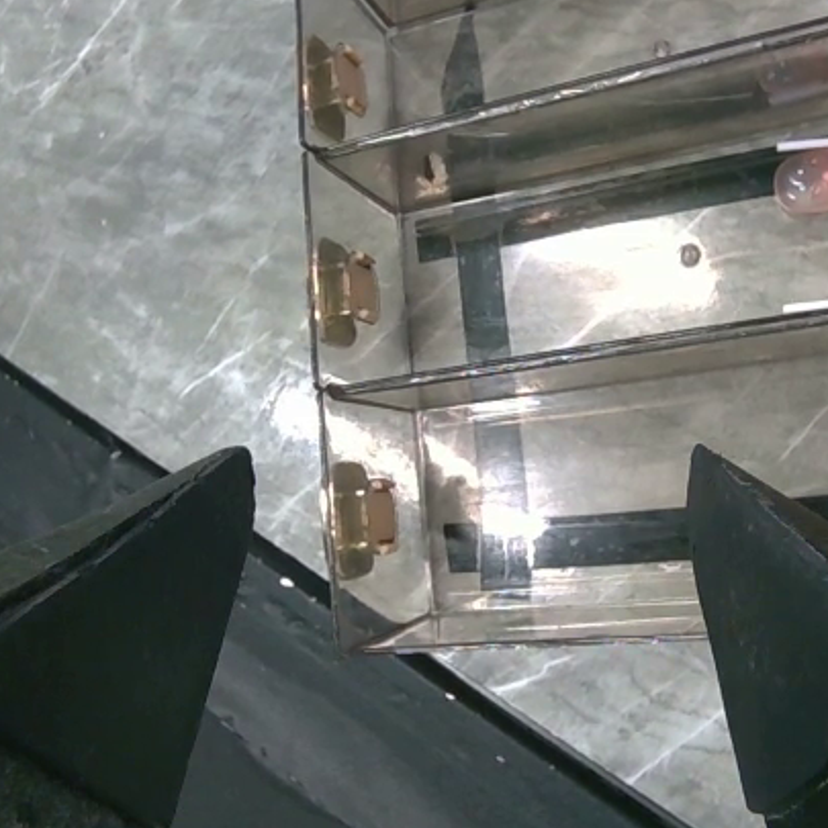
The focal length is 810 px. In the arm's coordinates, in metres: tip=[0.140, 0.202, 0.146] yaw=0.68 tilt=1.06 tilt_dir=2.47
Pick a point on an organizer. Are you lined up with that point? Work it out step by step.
Organizer: pixel (411, 43)
Spot straight below the gripper: (630, 480)
Error right in the picture ~ -0.086 m
Error up in the picture ~ 0.178 m
Picture right, in the arm's axes = (cos(yaw), sin(yaw)) = (cos(0.68), sin(0.68)) = (0.778, 0.629)
Picture up, in the arm's axes = (-sin(yaw), cos(yaw)) = (-0.629, 0.778)
Move = error right * picture right + error up * picture up = -0.086 * (0.778, 0.629) + 0.178 * (-0.629, 0.778) = (-0.179, 0.084) m
Goal = tip + move = (0.140, 0.202) + (-0.179, 0.084) = (-0.039, 0.286) m
Length of the move = sqrt((-0.179)**2 + 0.084**2) = 0.198 m
Lined up (within 0.02 m)? 0.198 >= 0.02, so no
